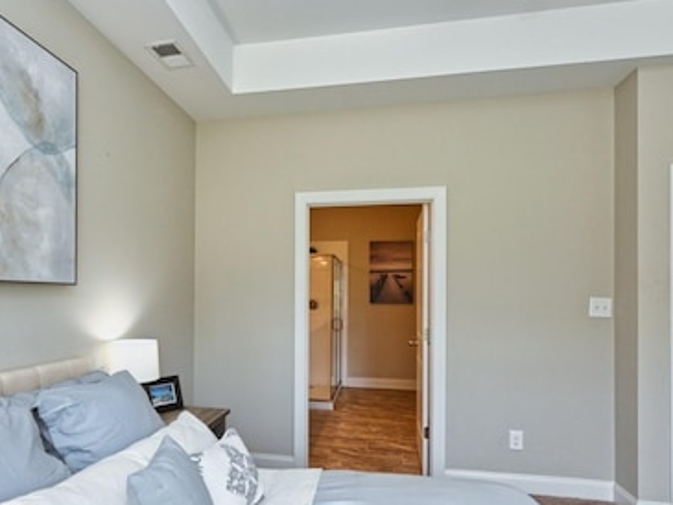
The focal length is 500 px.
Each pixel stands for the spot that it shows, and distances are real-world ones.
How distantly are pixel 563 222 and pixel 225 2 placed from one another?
2452 mm

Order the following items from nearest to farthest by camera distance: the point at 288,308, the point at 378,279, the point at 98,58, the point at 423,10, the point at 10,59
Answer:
1. the point at 10,59
2. the point at 98,58
3. the point at 423,10
4. the point at 288,308
5. the point at 378,279

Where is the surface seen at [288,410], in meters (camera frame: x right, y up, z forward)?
(-0.36, -1.15, 3.54)

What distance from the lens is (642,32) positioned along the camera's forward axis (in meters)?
3.07

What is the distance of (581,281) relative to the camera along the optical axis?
11.3 ft

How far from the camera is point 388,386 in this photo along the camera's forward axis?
274 inches

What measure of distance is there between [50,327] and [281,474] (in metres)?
1.14

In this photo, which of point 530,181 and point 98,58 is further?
point 530,181

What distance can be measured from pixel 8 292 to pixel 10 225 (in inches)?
10.0

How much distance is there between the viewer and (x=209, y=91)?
3214 millimetres

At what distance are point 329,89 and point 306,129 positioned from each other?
18.3 inches

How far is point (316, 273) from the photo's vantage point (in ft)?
21.2

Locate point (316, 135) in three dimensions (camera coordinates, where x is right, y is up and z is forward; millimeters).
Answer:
(-170, 818, 3676)

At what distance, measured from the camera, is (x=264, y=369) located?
3589 mm

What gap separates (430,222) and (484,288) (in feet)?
1.89

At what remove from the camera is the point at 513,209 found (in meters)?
3.51

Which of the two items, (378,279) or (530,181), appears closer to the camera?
(530,181)

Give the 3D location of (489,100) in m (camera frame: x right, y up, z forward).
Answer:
(0.98, 0.98, 3.58)

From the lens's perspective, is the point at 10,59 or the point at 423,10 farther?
the point at 423,10

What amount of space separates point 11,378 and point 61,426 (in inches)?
16.8

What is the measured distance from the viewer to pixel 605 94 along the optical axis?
353 centimetres

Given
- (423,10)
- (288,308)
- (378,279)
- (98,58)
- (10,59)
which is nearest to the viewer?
(10,59)

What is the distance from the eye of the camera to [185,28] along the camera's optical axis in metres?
2.49
